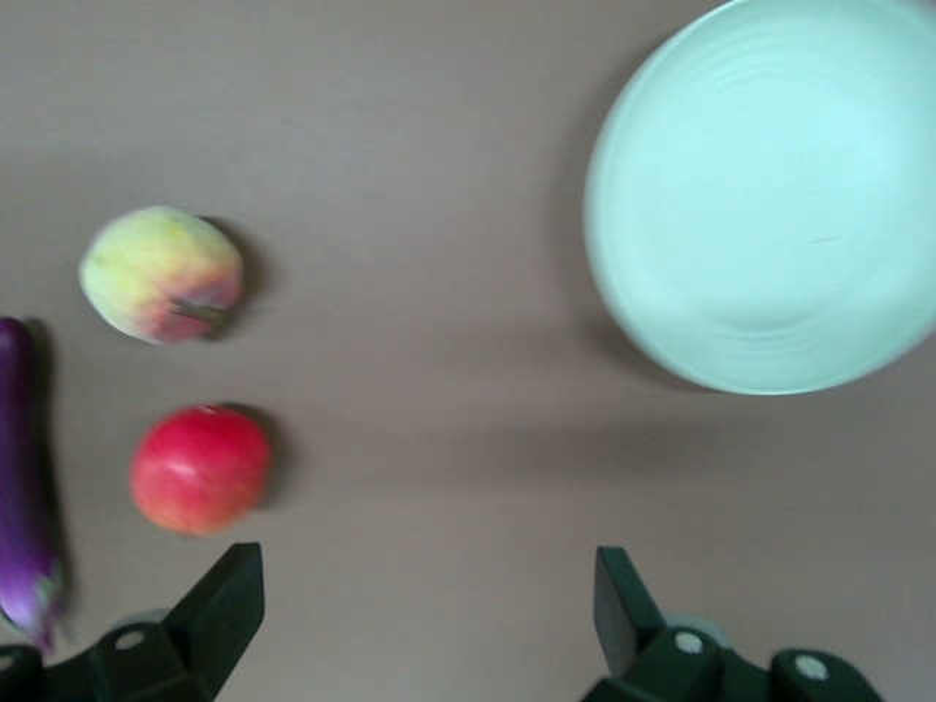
**If the two objects switched spots, which would shift right in the camera's view, the purple eggplant near [31, 563] or the red fruit near [199, 468]?**
the purple eggplant

**If you rotated this photo by 180 degrees, would the peach near [161, 271] be the lower of the two, compared with the purple eggplant near [31, 563]?**
yes

**Suppose a light puff of air blows the purple eggplant near [31, 563] slightly toward the camera's left. Do the purple eggplant near [31, 563] and the red fruit near [199, 468] end up closer together or further apart?**
further apart

**Quick one, camera's view: which side of the peach near [161, 271] is farther from the gripper, right or left?**
left

